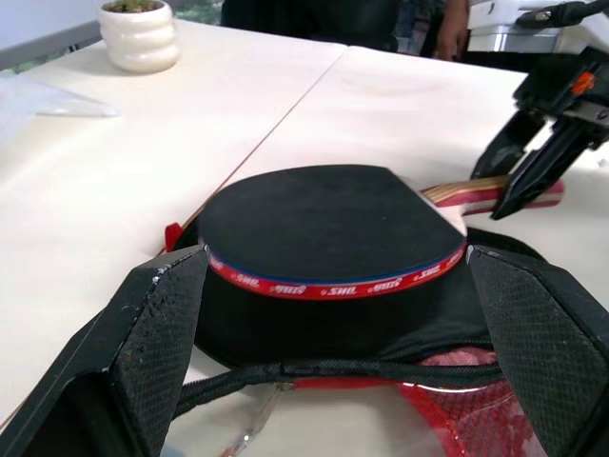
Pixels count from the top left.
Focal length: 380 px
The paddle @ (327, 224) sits 206 mm from the camera.
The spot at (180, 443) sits 178 mm from the camera.
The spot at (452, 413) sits 182 mm from the camera.
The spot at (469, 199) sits 241 mm from the camera.
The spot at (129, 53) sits 484 mm from the camera.
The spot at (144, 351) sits 64 mm from the camera.
